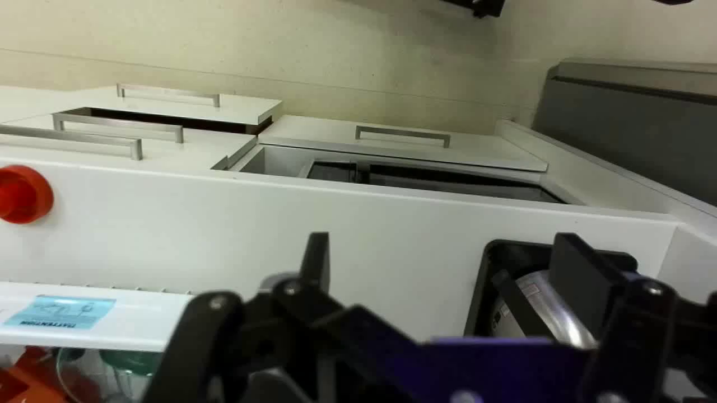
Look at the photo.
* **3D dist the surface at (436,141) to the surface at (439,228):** 59.9 cm.
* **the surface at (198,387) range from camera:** 8.0 cm.
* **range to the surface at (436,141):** 111.9 cm.
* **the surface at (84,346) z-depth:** 48.1 cm.
